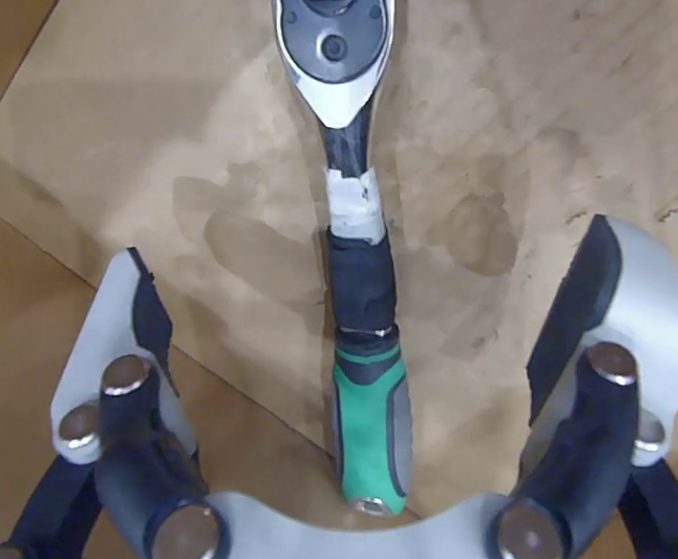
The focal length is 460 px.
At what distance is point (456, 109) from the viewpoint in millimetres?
125

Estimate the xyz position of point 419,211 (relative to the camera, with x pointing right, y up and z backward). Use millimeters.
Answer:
(25, 20, -143)

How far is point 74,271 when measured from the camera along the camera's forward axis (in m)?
0.17

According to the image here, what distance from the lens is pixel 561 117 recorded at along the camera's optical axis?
122 millimetres

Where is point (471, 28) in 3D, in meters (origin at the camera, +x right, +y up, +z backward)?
(0.035, 0.066, -0.112)

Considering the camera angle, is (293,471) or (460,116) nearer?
(460,116)

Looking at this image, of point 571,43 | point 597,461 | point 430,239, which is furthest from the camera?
point 430,239

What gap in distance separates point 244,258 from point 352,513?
0.361 feet

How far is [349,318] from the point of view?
0.15m

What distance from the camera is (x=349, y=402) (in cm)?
16.5

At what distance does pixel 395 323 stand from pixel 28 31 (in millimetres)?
141

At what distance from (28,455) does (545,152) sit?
161 mm

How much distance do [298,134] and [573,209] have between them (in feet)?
0.29

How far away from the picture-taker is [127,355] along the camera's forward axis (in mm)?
94

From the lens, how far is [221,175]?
5.74 inches

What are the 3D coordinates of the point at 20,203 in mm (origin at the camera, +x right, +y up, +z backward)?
(-108, 25, -162)

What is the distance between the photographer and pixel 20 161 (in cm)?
15.3

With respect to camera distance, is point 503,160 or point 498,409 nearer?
point 503,160

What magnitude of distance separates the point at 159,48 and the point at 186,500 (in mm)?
115

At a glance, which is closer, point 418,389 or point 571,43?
point 571,43

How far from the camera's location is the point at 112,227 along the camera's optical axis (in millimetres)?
162

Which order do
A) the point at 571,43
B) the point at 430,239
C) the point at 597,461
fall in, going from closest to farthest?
the point at 597,461
the point at 571,43
the point at 430,239

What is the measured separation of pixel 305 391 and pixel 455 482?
77 millimetres
